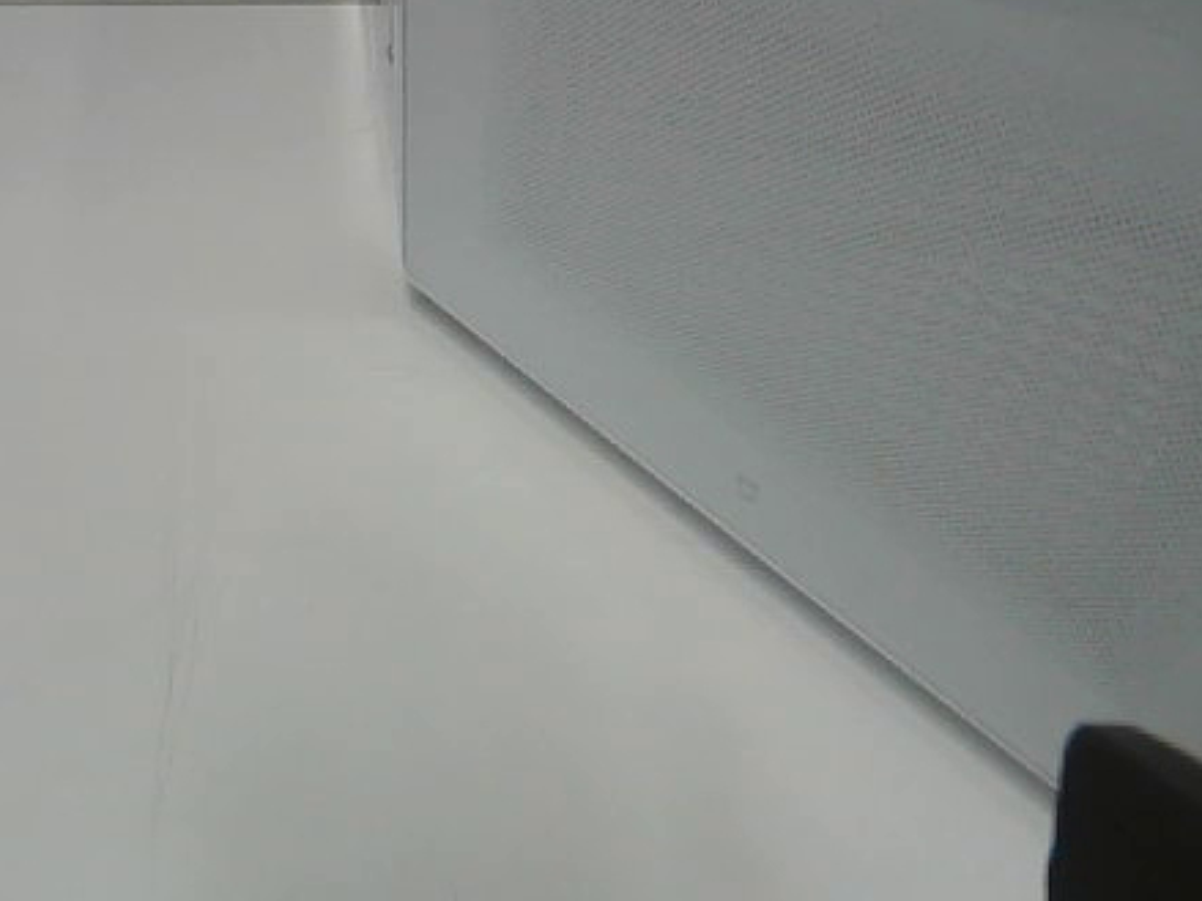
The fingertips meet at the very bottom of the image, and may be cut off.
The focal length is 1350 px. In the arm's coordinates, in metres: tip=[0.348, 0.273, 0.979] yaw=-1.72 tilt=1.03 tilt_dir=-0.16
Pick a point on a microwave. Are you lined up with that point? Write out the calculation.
Microwave: at (962, 302)
Spot straight below the gripper: below the picture
Offset right in the picture ≈ 0.115 m
Offset up in the picture ≈ 0.197 m
Picture right, in the arm's axes = (cos(yaw), sin(yaw)) = (cos(-1.72), sin(-1.72)) = (-0.149, -0.989)
Picture up, in the arm's axes = (-sin(yaw), cos(yaw)) = (0.989, -0.149)
Move = offset right · picture right + offset up · picture up = 0.115 · (-0.149, -0.989) + 0.197 · (0.989, -0.149) = (0.178, -0.143) m
New position = tip + move = (0.348, 0.273) + (0.178, -0.143) = (0.526, 0.130) m
Length of the move = √(0.178² + (-0.143)²) = 0.228 m
Lined up (within 0.02 m)? 0.228 ≥ 0.02, so no
